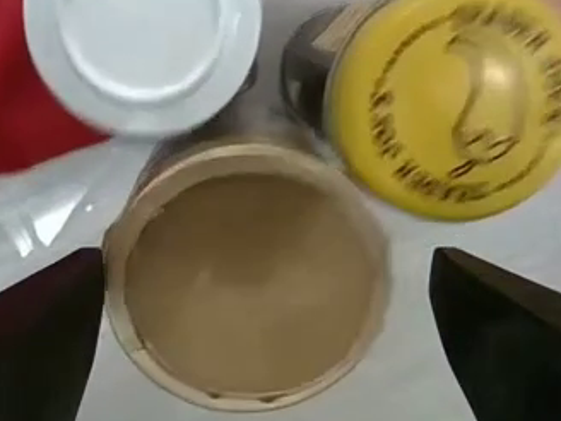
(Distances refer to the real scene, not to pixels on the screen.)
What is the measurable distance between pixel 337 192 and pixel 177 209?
31 mm

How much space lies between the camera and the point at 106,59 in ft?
0.33

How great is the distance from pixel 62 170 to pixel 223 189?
13.1 centimetres

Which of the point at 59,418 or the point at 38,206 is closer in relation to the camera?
the point at 59,418

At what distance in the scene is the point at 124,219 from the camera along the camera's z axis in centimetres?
10.3

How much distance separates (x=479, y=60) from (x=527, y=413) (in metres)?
0.06

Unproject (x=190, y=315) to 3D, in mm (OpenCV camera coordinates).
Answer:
(-19, 21, 114)

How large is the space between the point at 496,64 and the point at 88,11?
0.252ft

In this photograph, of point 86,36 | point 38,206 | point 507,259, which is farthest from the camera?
point 507,259

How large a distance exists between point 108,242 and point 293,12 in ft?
0.44

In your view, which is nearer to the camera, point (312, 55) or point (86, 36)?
point (86, 36)

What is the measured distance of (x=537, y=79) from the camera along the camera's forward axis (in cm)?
10.7

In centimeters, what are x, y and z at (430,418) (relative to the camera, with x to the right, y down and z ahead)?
(6.8, 9.5, 26.7)

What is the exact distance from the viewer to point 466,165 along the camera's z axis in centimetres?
10.9

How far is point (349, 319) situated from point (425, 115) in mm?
43

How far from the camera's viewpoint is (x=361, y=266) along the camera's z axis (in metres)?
0.11

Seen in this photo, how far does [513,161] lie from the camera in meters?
0.11

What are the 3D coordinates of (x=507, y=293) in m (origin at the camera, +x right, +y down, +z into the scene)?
(0.034, 0.012, 0.088)

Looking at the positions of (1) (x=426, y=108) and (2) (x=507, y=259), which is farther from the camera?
(2) (x=507, y=259)

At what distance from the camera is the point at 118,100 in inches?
4.03

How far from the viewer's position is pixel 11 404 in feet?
0.22

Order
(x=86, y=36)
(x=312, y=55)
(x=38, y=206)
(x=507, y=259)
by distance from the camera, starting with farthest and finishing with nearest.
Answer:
(x=507, y=259) → (x=38, y=206) → (x=312, y=55) → (x=86, y=36)

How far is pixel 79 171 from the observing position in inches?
8.43
